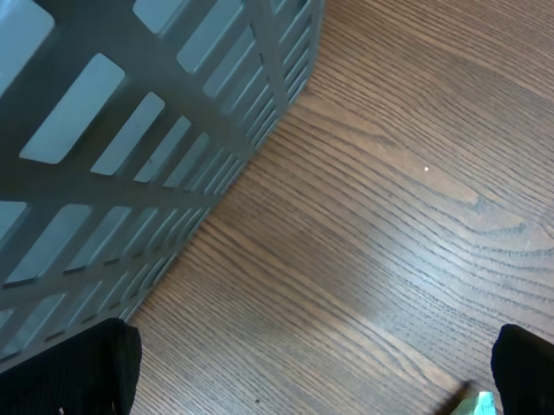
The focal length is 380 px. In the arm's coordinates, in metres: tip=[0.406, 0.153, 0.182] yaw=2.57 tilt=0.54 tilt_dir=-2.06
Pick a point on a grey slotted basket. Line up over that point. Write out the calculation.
Grey slotted basket: at (147, 148)
Spot straight below the gripper: (322, 275)
Offset right in the image: about -0.061 m
Offset up in the image: about 0.057 m
Image right, in the arm's axes = (cos(yaw), sin(yaw)) = (cos(2.57), sin(2.57)) = (-0.841, 0.541)
Image up, in the arm's axes = (-sin(yaw), cos(yaw)) = (-0.541, -0.841)
Move = offset right * image right + offset up * image up = -0.061 * (-0.841, 0.541) + 0.057 * (-0.541, -0.841) = (0.020, -0.081) m
Goal = tip + move = (0.406, 0.153) + (0.020, -0.081) = (0.426, 0.072) m
Length of the move = sqrt(0.020^2 + (-0.081)^2) = 0.083 m
Lined up to begin with (within 0.02 m)? 0.083 >= 0.02, so no
